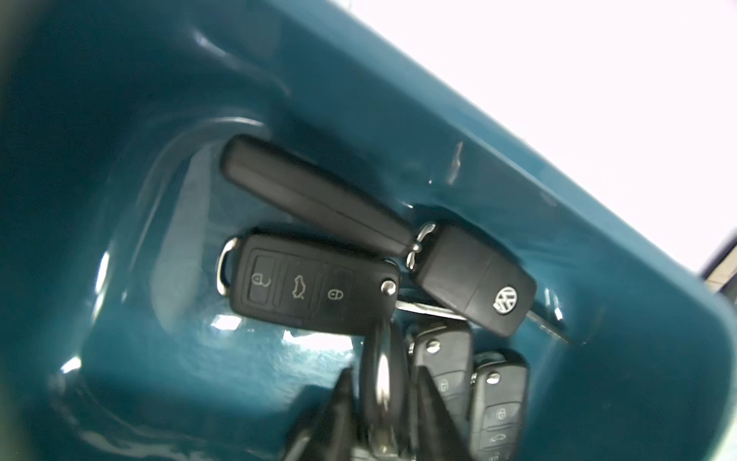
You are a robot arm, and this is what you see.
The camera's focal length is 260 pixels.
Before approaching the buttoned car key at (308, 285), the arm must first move 3 cm to the left and 3 cm up.
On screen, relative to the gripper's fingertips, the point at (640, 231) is higher.
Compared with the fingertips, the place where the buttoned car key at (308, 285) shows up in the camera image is higher.
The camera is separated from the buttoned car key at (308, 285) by 10 cm.
